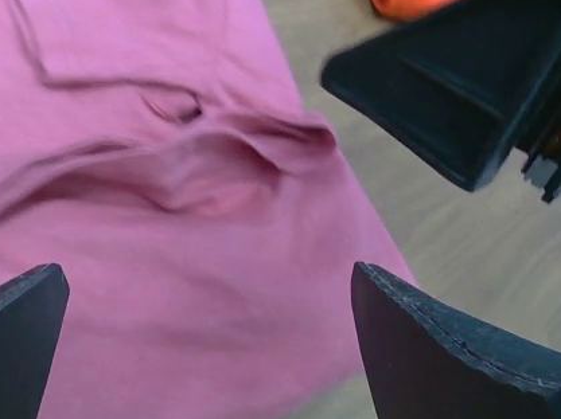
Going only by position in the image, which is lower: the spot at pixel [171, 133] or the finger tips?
In the image, the finger tips appear lower than the spot at pixel [171, 133].

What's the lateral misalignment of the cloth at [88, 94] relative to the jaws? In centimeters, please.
7.2 cm to the left, more or less.

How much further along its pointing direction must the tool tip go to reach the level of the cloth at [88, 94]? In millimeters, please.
Estimated 158 mm.

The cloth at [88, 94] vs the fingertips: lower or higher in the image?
In the image, the cloth at [88, 94] appears higher than the fingertips.

